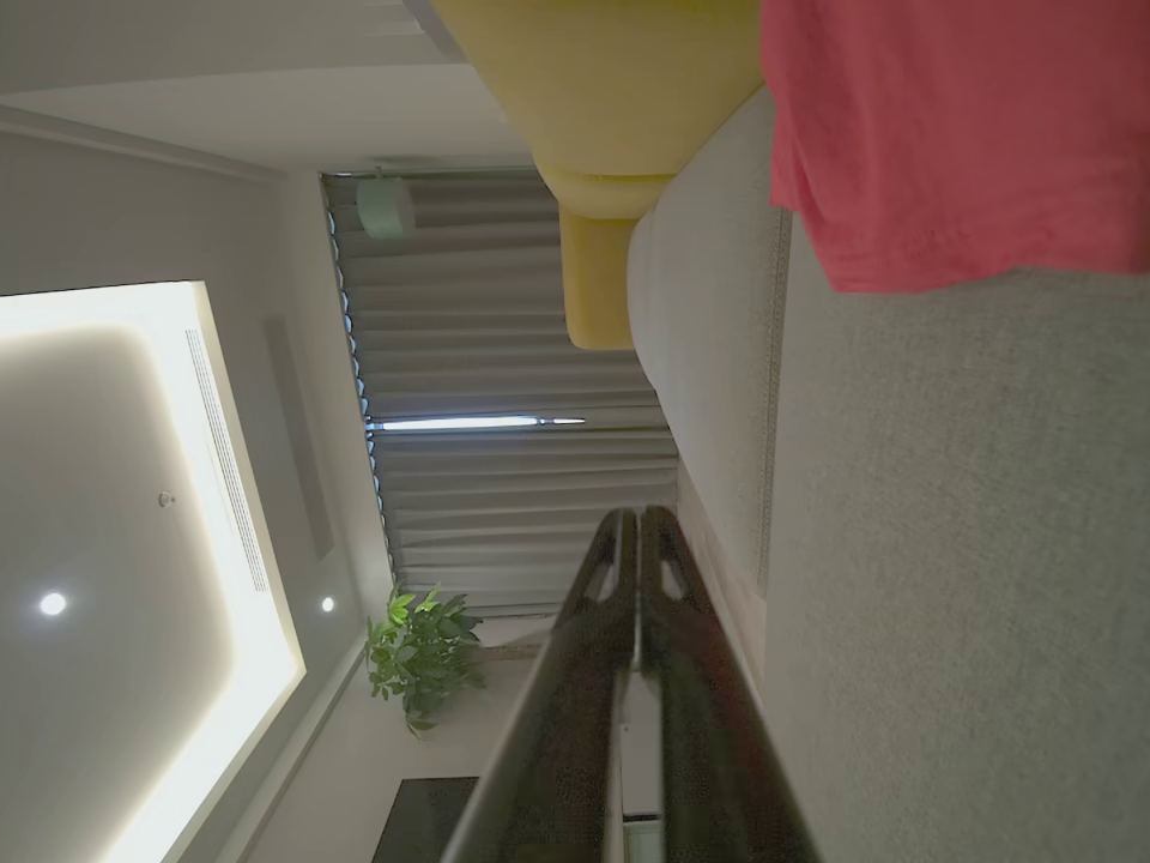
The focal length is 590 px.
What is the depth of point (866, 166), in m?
0.175
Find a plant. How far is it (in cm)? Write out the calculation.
Location: (422, 643)
Edge pixels: (419, 605), (429, 728)
Apparent span = √((429 - 419)² + (728 - 605)²) = 123 px
Real span ≈ 69.9 cm
Distance = focal length · real span / apparent span = 590 · 69.9 / 123 = 335.3 cm
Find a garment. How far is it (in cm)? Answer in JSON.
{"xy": [1002, 127], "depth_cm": 12.0}
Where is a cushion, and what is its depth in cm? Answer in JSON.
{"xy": [731, 285], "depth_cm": 60.6}
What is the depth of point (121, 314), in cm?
231.8
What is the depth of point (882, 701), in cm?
23.5
